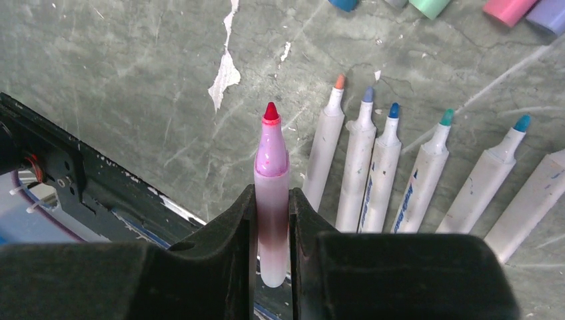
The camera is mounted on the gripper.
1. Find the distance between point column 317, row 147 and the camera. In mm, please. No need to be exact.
158 millimetres
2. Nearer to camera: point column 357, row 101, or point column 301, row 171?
Point column 357, row 101
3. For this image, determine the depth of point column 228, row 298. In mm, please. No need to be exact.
62 millimetres
